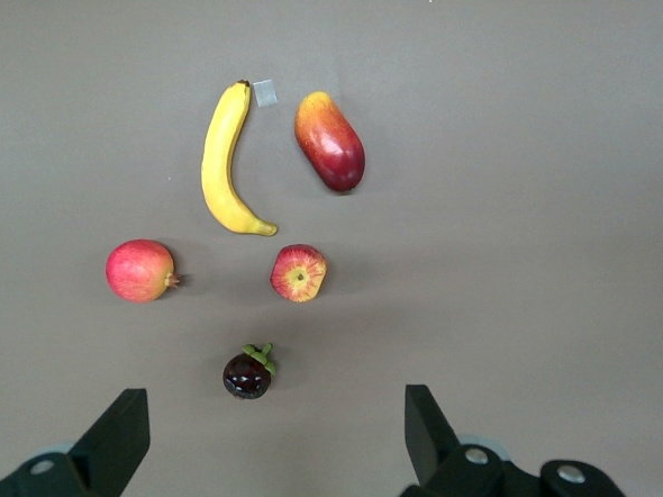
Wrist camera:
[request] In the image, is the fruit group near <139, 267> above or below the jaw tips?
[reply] above
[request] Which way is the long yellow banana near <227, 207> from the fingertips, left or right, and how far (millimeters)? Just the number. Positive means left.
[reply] 87
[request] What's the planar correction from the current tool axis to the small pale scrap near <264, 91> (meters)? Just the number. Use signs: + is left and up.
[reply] (0.043, 0.202)
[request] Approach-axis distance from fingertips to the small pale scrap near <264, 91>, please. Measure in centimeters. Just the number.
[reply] 39.4
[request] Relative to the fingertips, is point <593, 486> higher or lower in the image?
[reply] lower
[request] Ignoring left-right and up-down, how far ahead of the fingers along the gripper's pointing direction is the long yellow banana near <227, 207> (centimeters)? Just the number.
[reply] 37.1
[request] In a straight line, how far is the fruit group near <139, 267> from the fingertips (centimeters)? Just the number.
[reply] 39.4
